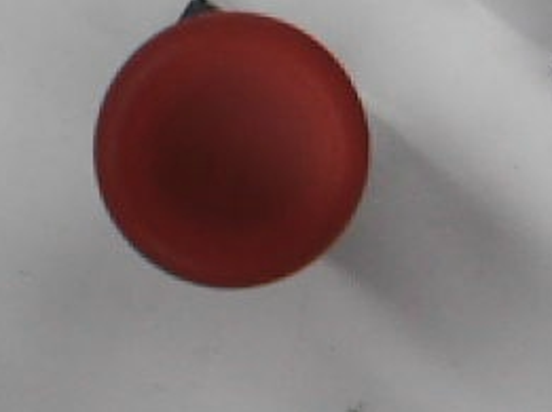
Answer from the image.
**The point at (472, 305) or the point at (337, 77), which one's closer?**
The point at (337, 77).

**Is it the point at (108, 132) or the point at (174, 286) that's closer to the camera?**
The point at (108, 132).

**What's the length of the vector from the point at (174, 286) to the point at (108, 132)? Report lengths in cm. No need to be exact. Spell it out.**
Eight centimetres.

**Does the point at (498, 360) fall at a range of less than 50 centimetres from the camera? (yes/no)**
Yes.

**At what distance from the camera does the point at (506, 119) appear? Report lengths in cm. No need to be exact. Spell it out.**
Twenty-two centimetres.

